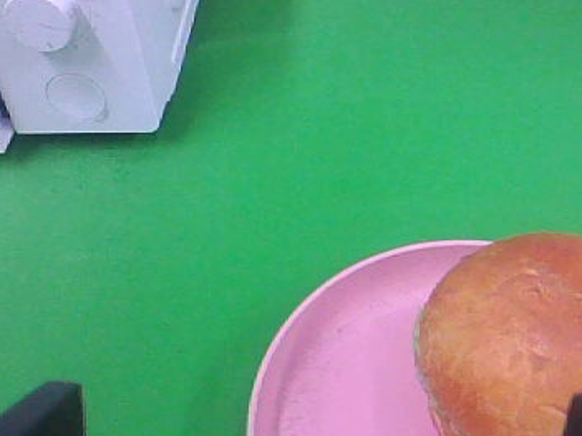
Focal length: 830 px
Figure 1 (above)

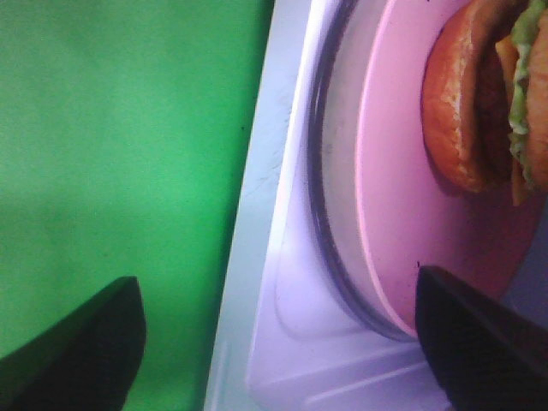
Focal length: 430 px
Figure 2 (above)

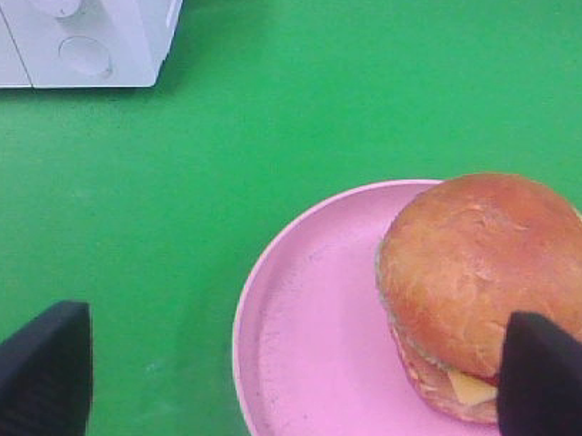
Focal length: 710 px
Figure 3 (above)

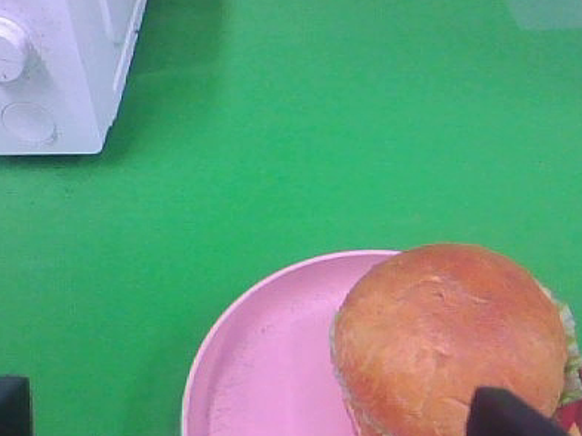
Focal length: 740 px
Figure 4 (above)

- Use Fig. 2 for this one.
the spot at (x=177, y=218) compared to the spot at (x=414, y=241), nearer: The spot at (x=177, y=218)
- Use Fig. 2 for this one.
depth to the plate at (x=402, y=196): 22.8 cm
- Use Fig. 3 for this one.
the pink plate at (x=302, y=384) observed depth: 37.6 cm
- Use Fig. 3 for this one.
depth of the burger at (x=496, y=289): 30.3 cm
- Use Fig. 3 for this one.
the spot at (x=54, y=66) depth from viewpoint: 51.6 cm
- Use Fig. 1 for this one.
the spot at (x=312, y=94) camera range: 57.6 cm
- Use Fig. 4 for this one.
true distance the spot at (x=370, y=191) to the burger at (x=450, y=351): 22.4 cm
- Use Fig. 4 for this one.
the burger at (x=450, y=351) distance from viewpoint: 30.5 cm
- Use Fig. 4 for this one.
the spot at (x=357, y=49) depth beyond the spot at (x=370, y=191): 12.5 cm
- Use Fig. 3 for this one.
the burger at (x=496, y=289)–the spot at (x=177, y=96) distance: 31.8 cm
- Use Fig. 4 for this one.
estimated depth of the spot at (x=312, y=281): 42.7 cm
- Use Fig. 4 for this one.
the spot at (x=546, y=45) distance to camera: 64.1 cm
